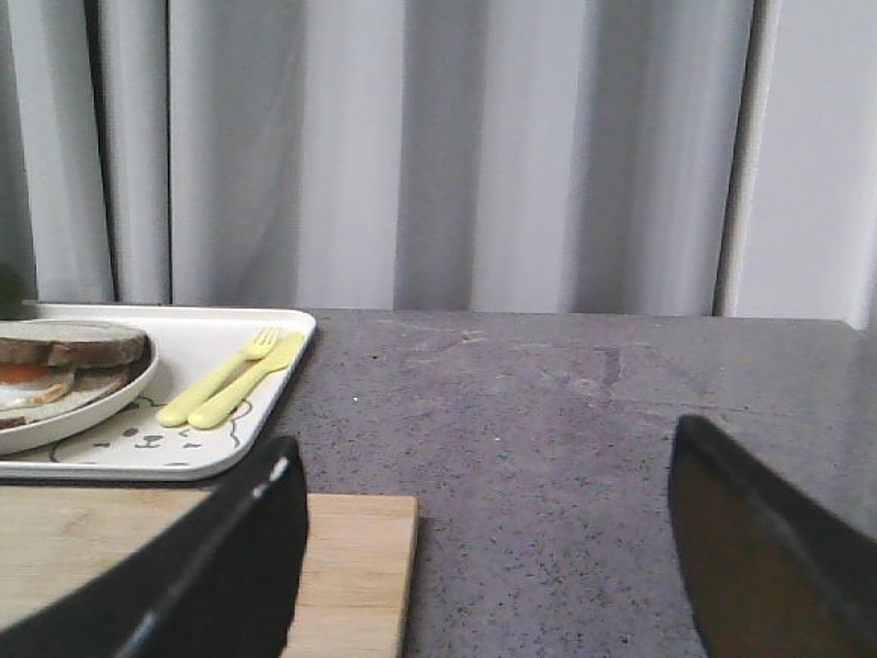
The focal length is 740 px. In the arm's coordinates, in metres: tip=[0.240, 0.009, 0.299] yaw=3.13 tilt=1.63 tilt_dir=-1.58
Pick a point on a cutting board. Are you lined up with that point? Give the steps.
Cutting board: pixel (62, 533)
Going straight down, the gripper lands: below the picture
Offset right in the picture ~ -0.218 m
Offset up in the picture ~ 0.218 m
Picture right, in the arm's axes = (cos(yaw), sin(yaw)) = (cos(3.13), sin(3.13)) = (-1.000, 0.012)
Picture up, in the arm's axes = (-sin(yaw), cos(yaw)) = (-0.012, -1.000)
Move = offset right * picture right + offset up * picture up = -0.218 * (-1.000, 0.012) + 0.218 * (-0.012, -1.000) = (0.215, -0.221) m
Goal = tip + move = (0.240, 0.009) + (0.215, -0.221) = (0.455, -0.212) m
Length of the move = sqrt(0.215**2 + (-0.221)**2) = 0.308 m
Lined up (within 0.02 m)? 0.308 >= 0.02, so no
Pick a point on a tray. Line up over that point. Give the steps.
Tray: pixel (123, 450)
Going straight down, the gripper lands: below the picture
Offset right in the picture ~ -0.236 m
Offset up in the picture ~ 0.320 m
Picture right, in the arm's axes = (cos(yaw), sin(yaw)) = (cos(3.13), sin(3.13)) = (-1.000, 0.012)
Picture up, in the arm's axes = (-sin(yaw), cos(yaw)) = (-0.012, -1.000)
Move = offset right * picture right + offset up * picture up = -0.236 * (-1.000, 0.012) + 0.320 * (-0.012, -1.000) = (0.232, -0.323) m
Goal = tip + move = (0.240, 0.009) + (0.232, -0.323) = (0.472, -0.314) m
Length of the move = sqrt(0.232**2 + (-0.323)**2) = 0.398 m
Lined up before moving (within 0.02 m)? 0.398 >= 0.02, so no
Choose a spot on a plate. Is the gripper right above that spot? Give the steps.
Plate: pixel (24, 437)
Going straight down, the gripper lands: below the picture
Offset right in the picture ~ -0.285 m
Offset up in the picture ~ 0.302 m
Picture right, in the arm's axes = (cos(yaw), sin(yaw)) = (cos(3.13), sin(3.13)) = (-1.000, 0.012)
Picture up, in the arm's axes = (-sin(yaw), cos(yaw)) = (-0.012, -1.000)
Move = offset right * picture right + offset up * picture up = -0.285 * (-1.000, 0.012) + 0.302 * (-0.012, -1.000) = (0.281, -0.305) m
Goal = tip + move = (0.240, 0.009) + (0.281, -0.305) = (0.521, -0.296) m
Length of the move = sqrt(0.281**2 + (-0.305)**2) = 0.415 m
Lined up (within 0.02 m)? 0.415 >= 0.02, so no
